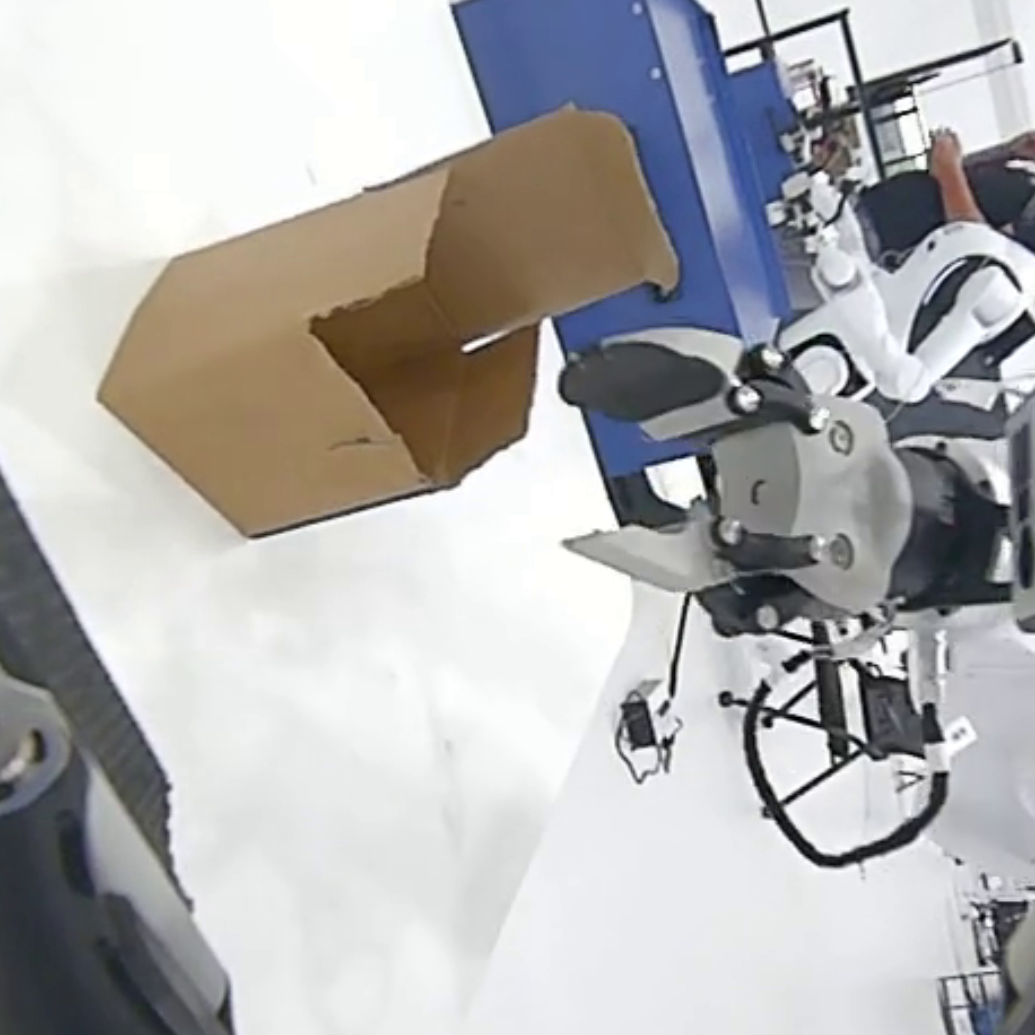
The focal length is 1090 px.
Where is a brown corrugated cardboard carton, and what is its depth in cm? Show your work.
Location: (292, 389)
Edge pixels: (142, 437), (665, 237)
Apparent span = sqrt((665 - 142)^2 + (437 - 237)^2) = 560 px
Physical span ≈ 18.9 cm
Distance = focal length * physical span / apparent span = 1090 * 18.9 / 560 = 36.8 cm
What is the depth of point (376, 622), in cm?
47.5
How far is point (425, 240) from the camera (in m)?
0.33
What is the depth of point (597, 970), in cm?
246.5
